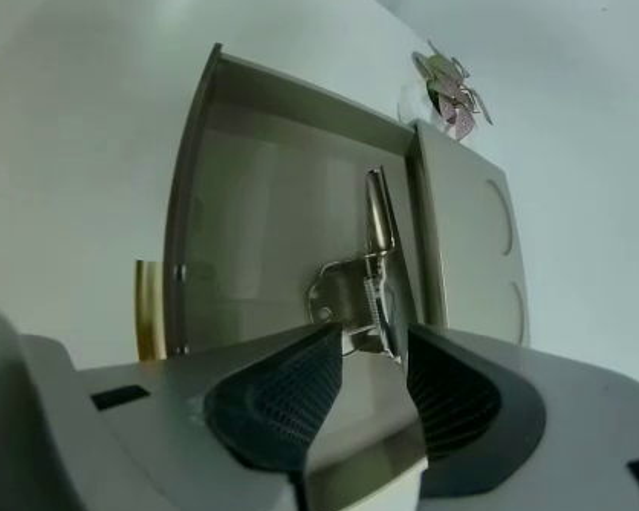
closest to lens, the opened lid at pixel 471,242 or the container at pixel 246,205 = The container.
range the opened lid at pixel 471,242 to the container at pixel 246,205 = 0.164 m.
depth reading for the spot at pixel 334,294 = 0.144 m.
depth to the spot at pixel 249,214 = 0.128 m.
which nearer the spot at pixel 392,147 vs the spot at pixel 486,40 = The spot at pixel 392,147.
